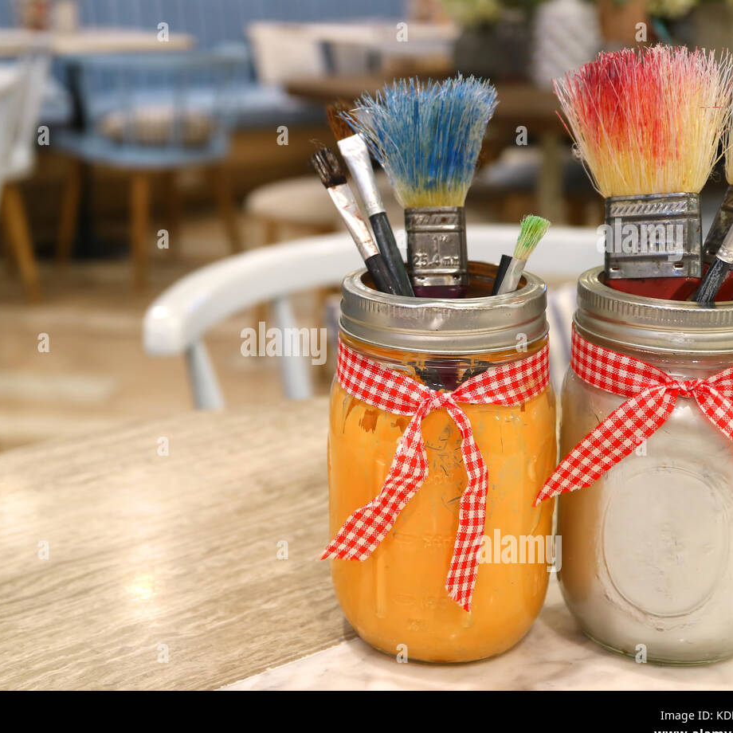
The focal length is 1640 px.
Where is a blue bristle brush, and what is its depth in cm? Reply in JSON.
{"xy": [429, 168], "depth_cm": 67.6}
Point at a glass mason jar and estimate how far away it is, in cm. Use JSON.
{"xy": [433, 511], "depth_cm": 68.6}
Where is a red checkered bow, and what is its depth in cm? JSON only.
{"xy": [417, 456], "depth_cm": 66.9}
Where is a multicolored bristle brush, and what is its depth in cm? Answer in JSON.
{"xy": [649, 157], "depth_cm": 65.6}
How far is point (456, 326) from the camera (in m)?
0.658
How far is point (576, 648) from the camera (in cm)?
72.8
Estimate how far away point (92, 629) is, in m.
0.759
